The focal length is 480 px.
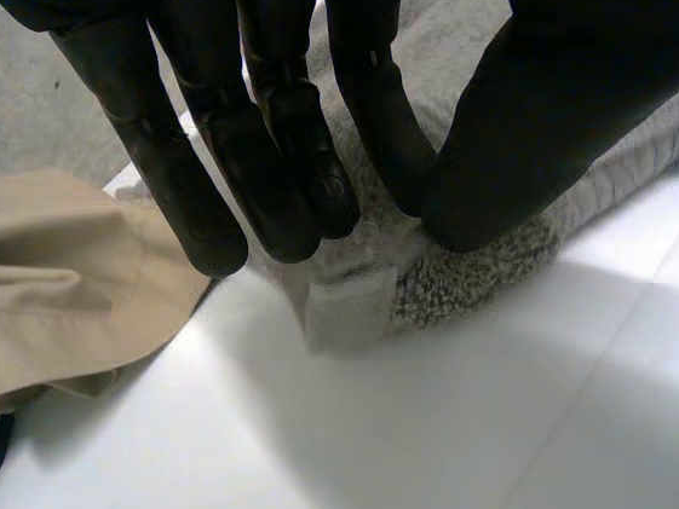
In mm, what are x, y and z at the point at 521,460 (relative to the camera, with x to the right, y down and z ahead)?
(35, 40, 90)

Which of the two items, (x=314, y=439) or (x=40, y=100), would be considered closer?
(x=314, y=439)

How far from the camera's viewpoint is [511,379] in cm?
10.2

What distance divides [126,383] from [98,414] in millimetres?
15

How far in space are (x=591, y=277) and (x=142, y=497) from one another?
140 mm

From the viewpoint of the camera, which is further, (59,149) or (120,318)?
(59,149)

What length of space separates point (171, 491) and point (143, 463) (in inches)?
0.83

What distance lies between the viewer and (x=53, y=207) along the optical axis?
0.192 metres

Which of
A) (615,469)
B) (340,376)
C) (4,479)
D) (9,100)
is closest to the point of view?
(615,469)

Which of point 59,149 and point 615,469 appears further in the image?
point 59,149

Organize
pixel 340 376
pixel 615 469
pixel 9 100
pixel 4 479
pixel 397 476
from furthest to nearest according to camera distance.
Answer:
pixel 9 100 > pixel 4 479 > pixel 340 376 > pixel 397 476 > pixel 615 469

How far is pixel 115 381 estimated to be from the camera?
0.193 meters

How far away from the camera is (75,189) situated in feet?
0.889

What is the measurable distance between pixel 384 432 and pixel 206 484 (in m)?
0.057

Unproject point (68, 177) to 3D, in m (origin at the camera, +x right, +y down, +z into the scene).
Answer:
(-0.171, -0.049, 0.300)

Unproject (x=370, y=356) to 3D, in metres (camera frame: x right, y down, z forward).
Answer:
(0.009, 0.028, 0.129)

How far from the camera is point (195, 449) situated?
0.471ft

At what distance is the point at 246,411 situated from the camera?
142 millimetres

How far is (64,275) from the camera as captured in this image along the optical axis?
7.54 inches

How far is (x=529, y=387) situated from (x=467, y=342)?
1.9 centimetres

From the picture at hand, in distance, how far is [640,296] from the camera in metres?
0.099

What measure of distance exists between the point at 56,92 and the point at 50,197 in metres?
0.312

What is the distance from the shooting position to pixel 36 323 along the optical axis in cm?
17.1
